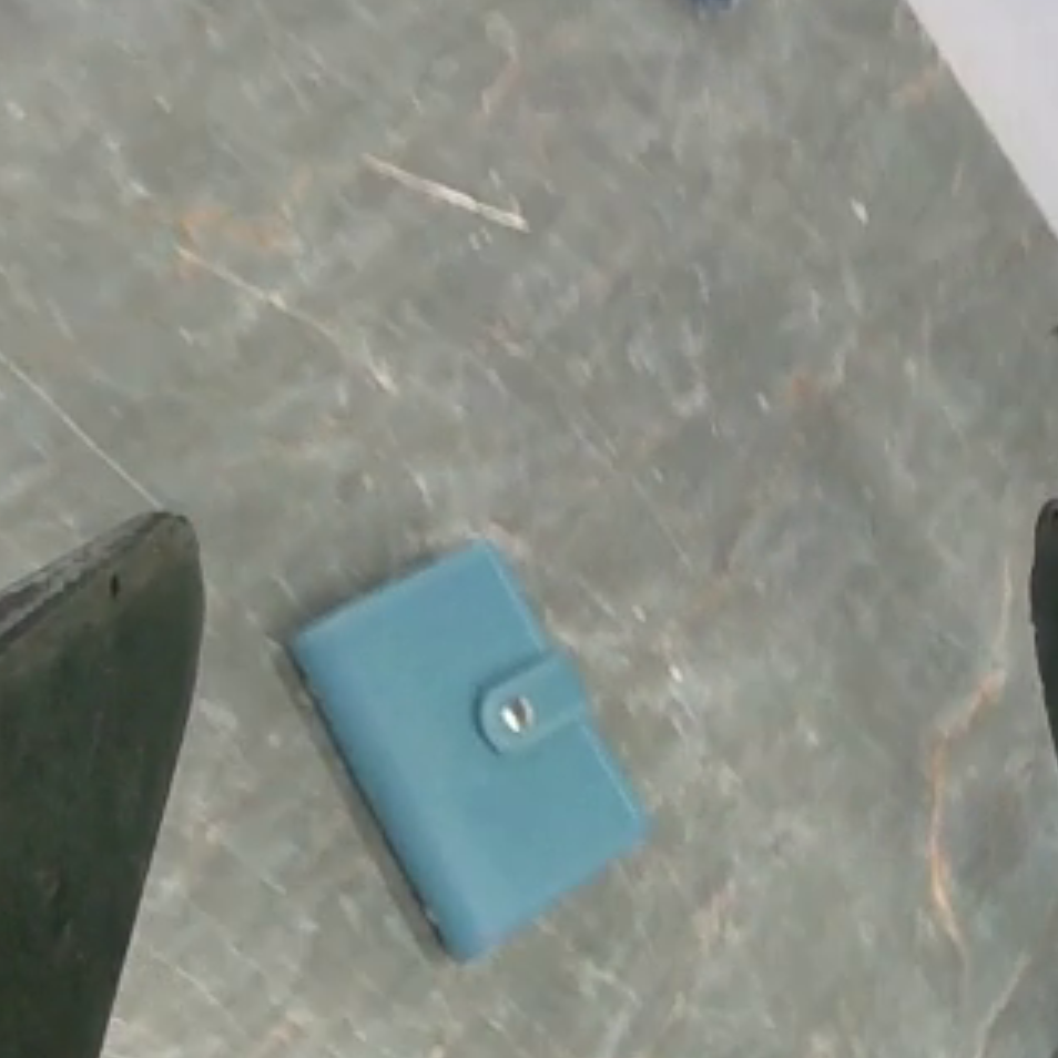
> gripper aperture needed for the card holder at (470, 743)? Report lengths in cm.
The card holder at (470, 743): about 7.5 cm.
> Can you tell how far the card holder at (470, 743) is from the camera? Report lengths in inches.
Maybe 16.7 in.
